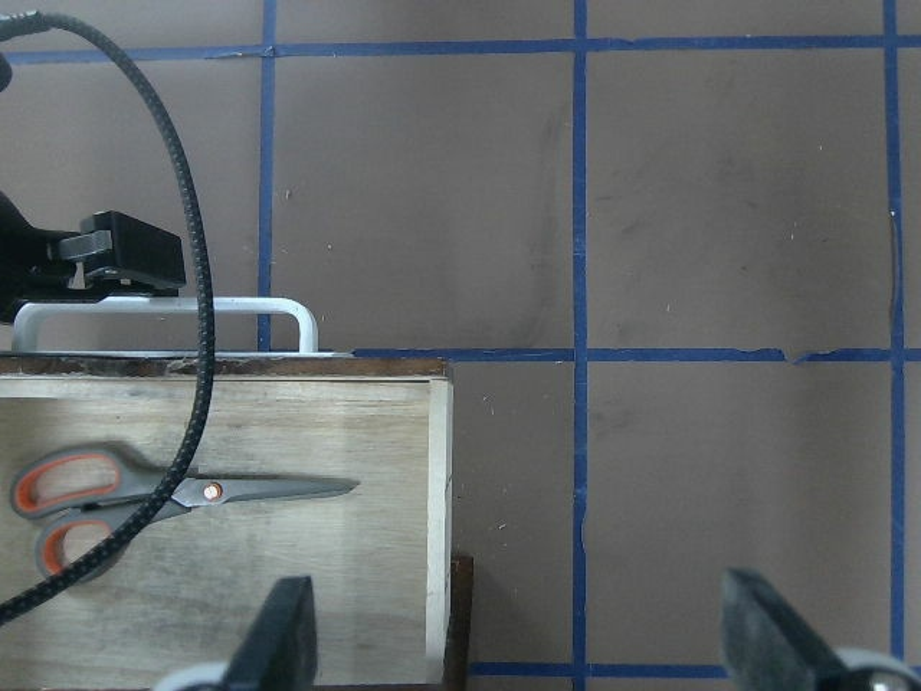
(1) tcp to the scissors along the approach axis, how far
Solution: 22.4 cm
